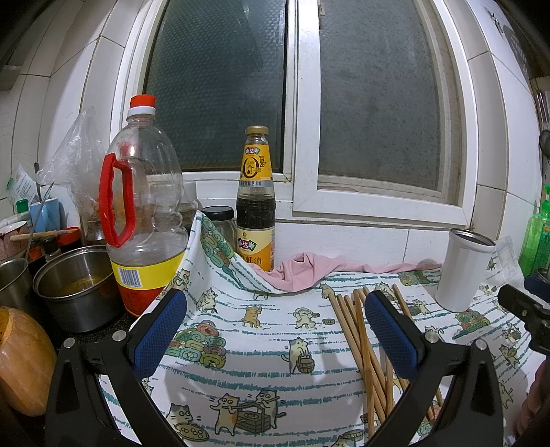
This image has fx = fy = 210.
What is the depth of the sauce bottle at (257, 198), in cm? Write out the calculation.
Real size ≈ 5.3 cm
Edges: (237, 198), (274, 198)
Apparent size = 274 - 237 = 37 px
Distance = focal length × real size / apparent size = 210 × 5.3 / 37 = 30.1 cm
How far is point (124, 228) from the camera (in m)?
0.183
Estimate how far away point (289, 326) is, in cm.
22.7
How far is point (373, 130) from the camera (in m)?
0.319
